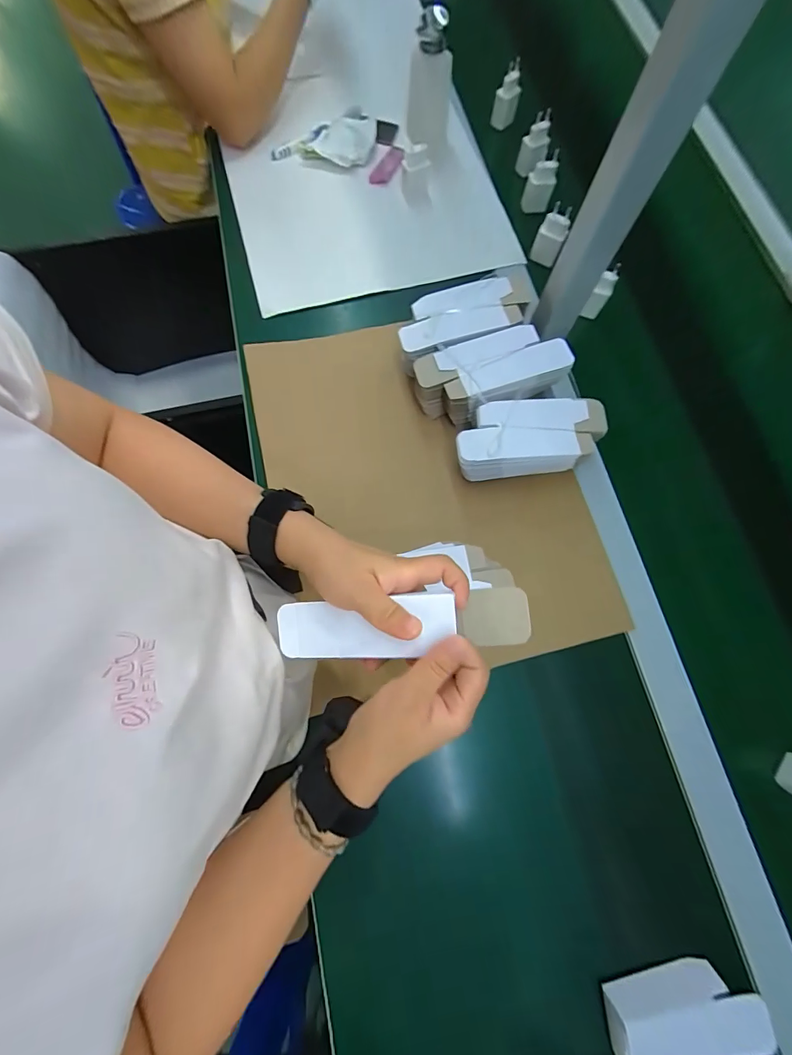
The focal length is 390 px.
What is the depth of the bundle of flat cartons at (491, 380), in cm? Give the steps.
Edges: (416, 401), (570, 350)
True size ≈ 20.5 cm
Size in the image = √((570 - 416)² + (401 - 350)²) = 162 px
Depth = focal length × true size / size in the image = 390 × 20.5 / 162 = 49.4 cm
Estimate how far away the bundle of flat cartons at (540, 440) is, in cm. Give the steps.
Edges: (455, 444), (608, 426)
True size ≈ 18.8 cm
Size in the image = √((608 - 455)² + (444 - 426)²) = 154 px
Depth = focal length × true size / size in the image = 390 × 18.8 / 154 = 47.6 cm
